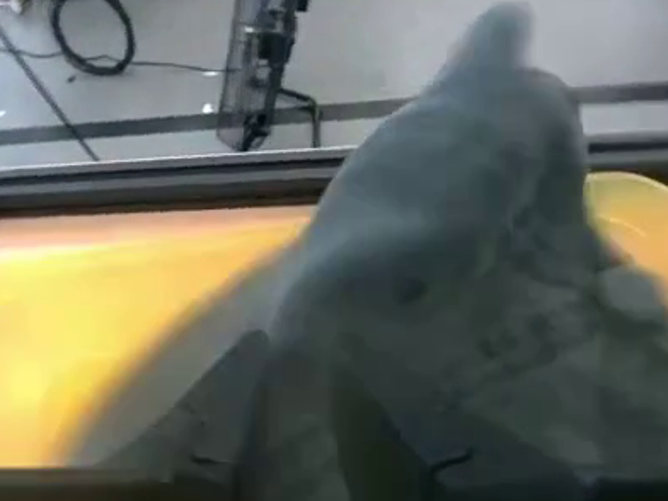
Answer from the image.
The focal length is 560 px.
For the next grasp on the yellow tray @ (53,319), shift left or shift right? left
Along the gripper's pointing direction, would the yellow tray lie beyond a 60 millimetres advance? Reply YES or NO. YES
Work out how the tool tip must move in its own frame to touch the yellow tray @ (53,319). left 97 millimetres / down 54 millimetres / forward 122 millimetres
